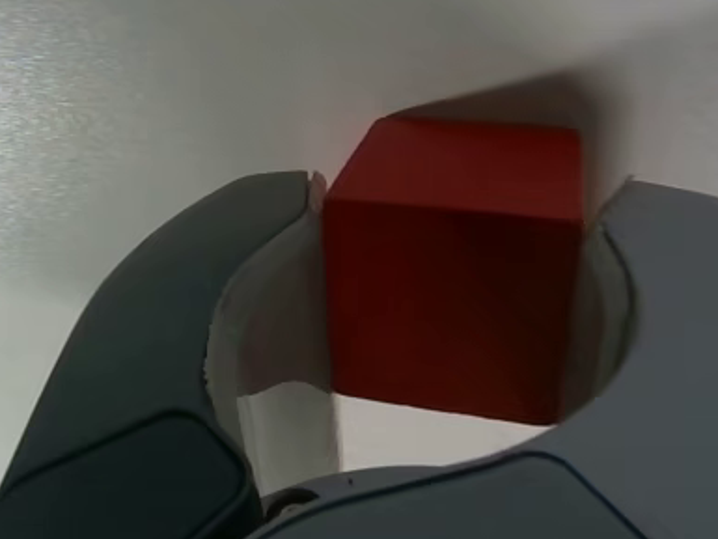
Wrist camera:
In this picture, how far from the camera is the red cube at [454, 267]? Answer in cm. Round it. 11cm.
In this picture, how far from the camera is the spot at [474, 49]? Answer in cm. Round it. 14cm.
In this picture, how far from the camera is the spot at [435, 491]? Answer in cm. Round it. 6cm.
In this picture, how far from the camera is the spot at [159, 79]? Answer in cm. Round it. 16cm.
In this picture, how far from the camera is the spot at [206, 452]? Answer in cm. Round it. 7cm.
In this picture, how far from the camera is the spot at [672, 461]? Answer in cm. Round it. 6cm.
